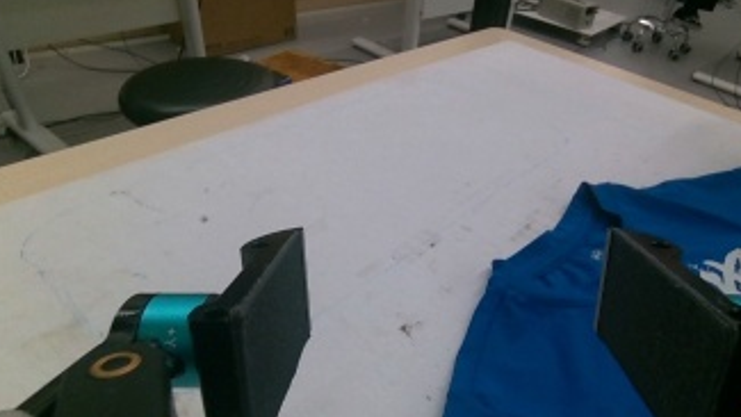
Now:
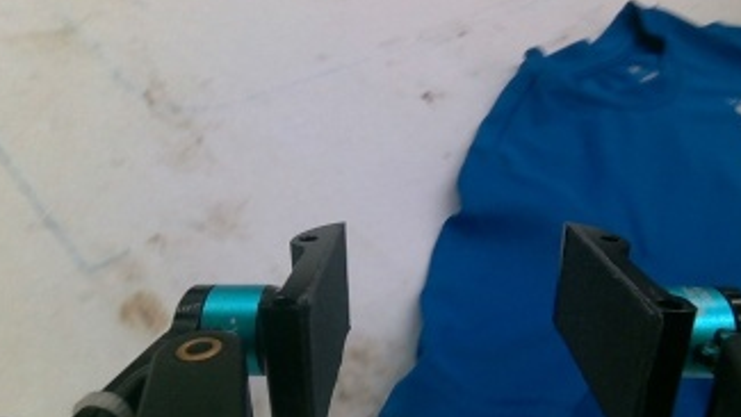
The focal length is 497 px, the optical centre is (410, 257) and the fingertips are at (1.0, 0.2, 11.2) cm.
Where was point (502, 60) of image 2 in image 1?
[472, 267]
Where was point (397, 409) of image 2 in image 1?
out of view
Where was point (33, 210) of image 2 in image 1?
out of view
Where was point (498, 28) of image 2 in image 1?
[465, 230]
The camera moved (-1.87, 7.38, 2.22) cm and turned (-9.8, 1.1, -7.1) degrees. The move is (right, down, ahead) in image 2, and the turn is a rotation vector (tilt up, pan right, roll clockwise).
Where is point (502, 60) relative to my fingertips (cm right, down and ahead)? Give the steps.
In image 1: (472, 267)
Lens distortion: small
With the camera's turn undone = (472, 267) rotated by (9.8, -1.1, 7.1) degrees = (466, 189)
Disparity in y = 189 - 60 = 129 px
Pixels from centre = 189 - 257 = -68 px
Depth = (focal length * move down - pixels from centre * move ahead) / disparity = (497 * 7.38 - (-68) * 2.22) / 129 = (3667.86 - (-150.96)) / 129 = 3818.82 / 129 = 29.6 cm
Right of the camera = (x - centre x) * depth / focal length = (502 - 410) * 29.6 / 497 = 5.5 cm
Down from the camera = (y - centre y) * depth / focal length = (60 - 257) * 29.6 / 497 = -11.7 cm
Offset = (right, down, depth) - fingertips = (5.5, -11.7, 29.6) - (1.0, 0.2, 11.2) = (4.5, -11.9, 18.4) cm
Between the fingers? no
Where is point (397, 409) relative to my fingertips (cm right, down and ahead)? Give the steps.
In image 1: out of view, so can't triangulate
Depth by eye: about 14.9 cm
Right of the camera = (x - centre x) * depth / focal length = (397 - 410) * 14.9 / 497 = -0.4 cm
Down from the camera = (y - centre y) * depth / focal length = (409 - 257) * 14.9 / 497 = 4.6 cm
Offset = (right, down, depth) - fingertips = (-0.4, 4.6, 14.9) - (1.0, 0.2, 11.2) = (-1.4, 4.4, 3.7) cm
Between the fingers? no
